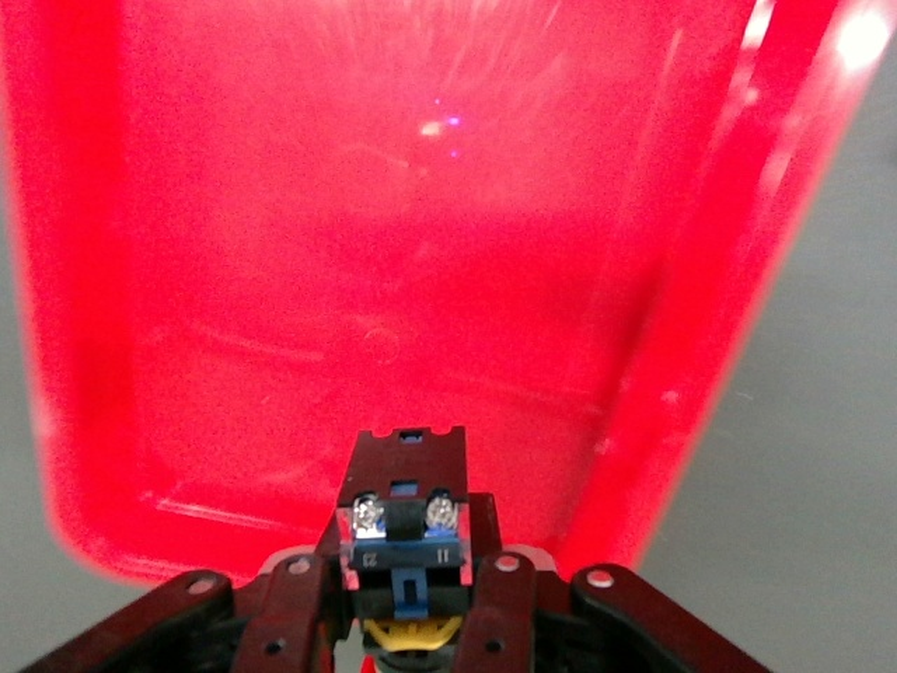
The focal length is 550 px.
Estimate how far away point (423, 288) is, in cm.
22.7
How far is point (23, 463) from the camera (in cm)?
26.8
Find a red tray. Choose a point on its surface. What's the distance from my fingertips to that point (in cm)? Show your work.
Where the fingertips would meet: pixel (418, 547), depth ≈ 16.4 cm
Red tray: pixel (310, 223), depth ≈ 21.7 cm
Ahead = object depth − fingertip depth = 21.7 − 16.4 = 5.3 cm
Right of the fingertips ≈ -4.7 cm
Down from the fingertips ≈ -11.0 cm
Straight-line distance = √(ahead² + right² + down²) = √(5.3² + (-4.7)² + (-11.0)²) = 13.1 cm
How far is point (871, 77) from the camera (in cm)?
19.3
